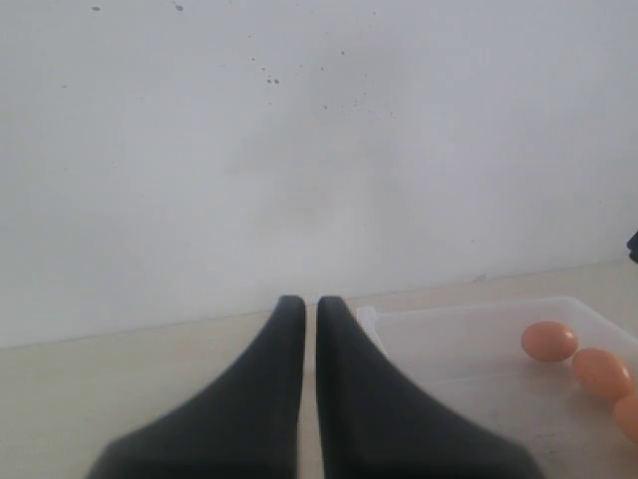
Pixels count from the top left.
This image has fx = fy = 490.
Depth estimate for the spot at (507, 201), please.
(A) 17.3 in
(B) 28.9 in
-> B
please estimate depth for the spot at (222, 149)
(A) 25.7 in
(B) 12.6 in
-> A
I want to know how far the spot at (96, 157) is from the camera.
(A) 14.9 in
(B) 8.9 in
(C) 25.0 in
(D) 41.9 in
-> C
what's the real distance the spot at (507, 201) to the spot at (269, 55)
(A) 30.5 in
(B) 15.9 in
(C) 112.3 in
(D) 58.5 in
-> B
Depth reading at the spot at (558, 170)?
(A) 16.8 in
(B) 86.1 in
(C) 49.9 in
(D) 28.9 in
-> D
